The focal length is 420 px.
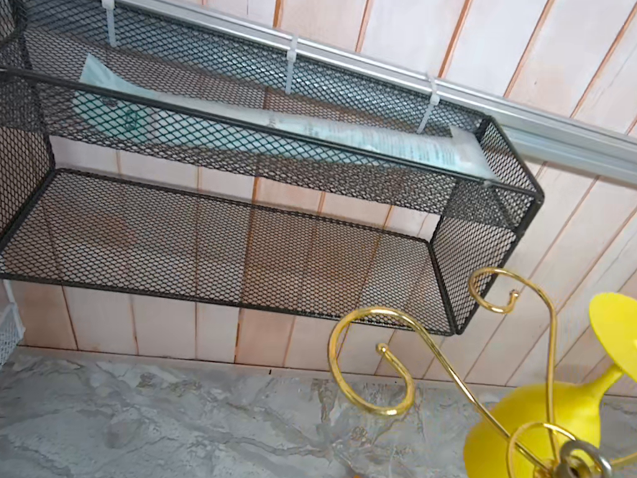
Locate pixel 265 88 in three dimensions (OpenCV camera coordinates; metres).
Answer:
(-0.035, -0.097, 0.307)

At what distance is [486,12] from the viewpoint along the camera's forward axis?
317 mm

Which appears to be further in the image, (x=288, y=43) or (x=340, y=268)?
(x=340, y=268)

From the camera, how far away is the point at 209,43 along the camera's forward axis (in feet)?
0.955

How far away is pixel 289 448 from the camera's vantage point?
1.572ft

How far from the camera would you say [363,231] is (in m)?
0.414

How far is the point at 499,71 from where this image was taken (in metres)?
0.347

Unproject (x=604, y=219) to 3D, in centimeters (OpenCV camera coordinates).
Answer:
(32.8, -2.2, 44.0)

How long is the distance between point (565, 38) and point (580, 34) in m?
0.013

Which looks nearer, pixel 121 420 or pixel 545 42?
pixel 545 42

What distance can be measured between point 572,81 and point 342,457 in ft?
1.448

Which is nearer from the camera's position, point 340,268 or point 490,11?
point 490,11

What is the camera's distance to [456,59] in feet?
1.112

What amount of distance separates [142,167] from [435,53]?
268 millimetres

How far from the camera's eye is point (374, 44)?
326 millimetres

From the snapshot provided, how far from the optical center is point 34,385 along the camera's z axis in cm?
48.8

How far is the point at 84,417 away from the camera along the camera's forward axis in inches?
18.60

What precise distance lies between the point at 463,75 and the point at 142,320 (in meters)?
0.429

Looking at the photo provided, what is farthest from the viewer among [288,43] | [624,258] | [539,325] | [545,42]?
[539,325]

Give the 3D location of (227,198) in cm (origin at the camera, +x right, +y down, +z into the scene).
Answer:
(-8.3, -3.4, 41.4)

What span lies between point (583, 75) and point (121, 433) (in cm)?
56.2

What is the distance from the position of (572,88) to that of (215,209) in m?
0.333

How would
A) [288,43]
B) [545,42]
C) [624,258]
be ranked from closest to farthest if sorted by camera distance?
[288,43] → [545,42] → [624,258]
